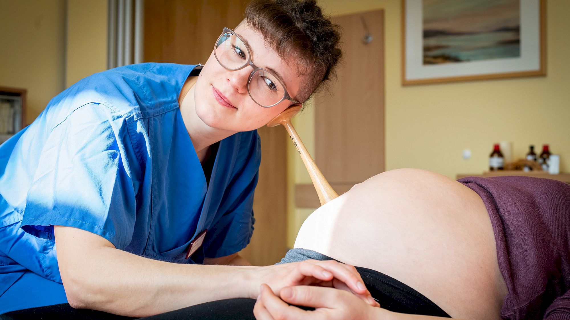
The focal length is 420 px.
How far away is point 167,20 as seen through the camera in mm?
2494

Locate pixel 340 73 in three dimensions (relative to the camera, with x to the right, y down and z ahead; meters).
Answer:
(0.49, -0.77, 3.71)

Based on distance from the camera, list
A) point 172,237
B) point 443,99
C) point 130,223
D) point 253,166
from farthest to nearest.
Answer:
point 443,99 > point 253,166 > point 172,237 > point 130,223

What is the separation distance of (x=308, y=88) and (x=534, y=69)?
287 cm

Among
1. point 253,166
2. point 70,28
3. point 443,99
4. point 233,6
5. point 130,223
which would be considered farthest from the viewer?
point 443,99

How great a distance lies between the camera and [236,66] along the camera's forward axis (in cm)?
101

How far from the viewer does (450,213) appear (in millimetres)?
719

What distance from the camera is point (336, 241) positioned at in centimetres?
74

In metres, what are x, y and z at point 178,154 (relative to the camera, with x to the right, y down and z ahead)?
(-0.27, -0.01, 1.07)

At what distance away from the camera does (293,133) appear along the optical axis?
1273 millimetres

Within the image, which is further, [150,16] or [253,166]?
[150,16]

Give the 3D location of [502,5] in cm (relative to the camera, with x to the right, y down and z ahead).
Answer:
(176, -124, 337)

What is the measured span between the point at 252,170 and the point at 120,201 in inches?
25.2

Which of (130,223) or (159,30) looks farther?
(159,30)

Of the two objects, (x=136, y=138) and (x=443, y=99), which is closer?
(x=136, y=138)

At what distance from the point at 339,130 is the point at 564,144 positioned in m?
1.79

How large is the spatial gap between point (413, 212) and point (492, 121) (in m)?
3.12

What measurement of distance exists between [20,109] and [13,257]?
166 centimetres

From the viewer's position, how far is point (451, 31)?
3.53 m

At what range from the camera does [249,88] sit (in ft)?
3.37

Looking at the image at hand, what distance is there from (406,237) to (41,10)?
251 centimetres

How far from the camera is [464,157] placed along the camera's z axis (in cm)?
348

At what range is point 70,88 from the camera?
0.93 m
